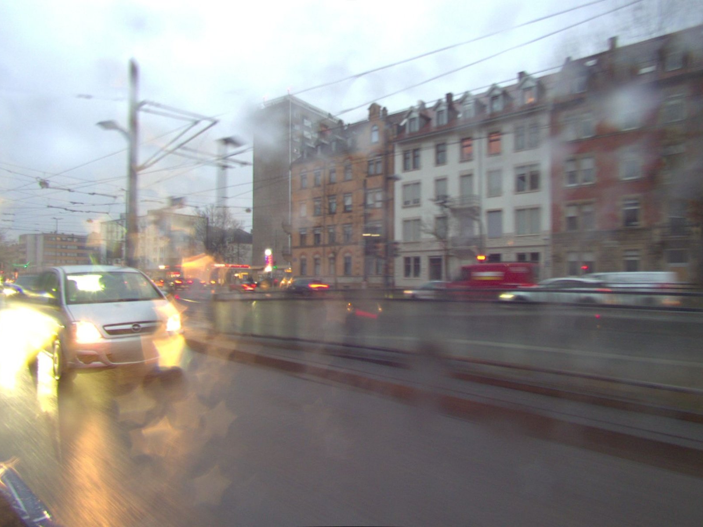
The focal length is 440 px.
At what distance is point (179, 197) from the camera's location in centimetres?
1181

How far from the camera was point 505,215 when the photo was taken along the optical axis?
37.2m

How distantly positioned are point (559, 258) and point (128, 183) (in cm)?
3100

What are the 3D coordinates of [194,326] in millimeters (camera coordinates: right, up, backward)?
(-4616, -1818, -12977)

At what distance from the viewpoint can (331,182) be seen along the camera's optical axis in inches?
2009

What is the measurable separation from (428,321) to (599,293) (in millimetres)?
13321

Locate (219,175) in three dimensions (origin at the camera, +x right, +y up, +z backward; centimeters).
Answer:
(-298, 194, -991)

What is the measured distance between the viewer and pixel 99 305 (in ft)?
22.2

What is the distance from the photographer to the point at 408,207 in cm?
4324

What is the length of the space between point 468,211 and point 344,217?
14.8m

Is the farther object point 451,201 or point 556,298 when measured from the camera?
point 451,201

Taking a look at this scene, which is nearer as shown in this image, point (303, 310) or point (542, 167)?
point (303, 310)

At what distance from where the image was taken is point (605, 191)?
32430mm

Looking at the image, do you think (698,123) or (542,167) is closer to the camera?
(698,123)

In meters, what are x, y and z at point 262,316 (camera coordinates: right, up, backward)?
(-1.64, -0.94, -8.04)

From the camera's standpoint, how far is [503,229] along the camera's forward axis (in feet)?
122

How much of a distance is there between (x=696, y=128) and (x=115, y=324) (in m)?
7.73

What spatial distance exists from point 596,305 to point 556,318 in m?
3.10

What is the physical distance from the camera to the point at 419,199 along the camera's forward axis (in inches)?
1684

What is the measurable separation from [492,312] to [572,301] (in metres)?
2.94

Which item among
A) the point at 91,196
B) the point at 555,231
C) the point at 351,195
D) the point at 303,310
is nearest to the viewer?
the point at 303,310

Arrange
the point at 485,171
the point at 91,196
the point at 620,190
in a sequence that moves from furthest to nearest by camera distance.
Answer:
the point at 485,171 > the point at 620,190 > the point at 91,196

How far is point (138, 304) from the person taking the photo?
7.16 metres
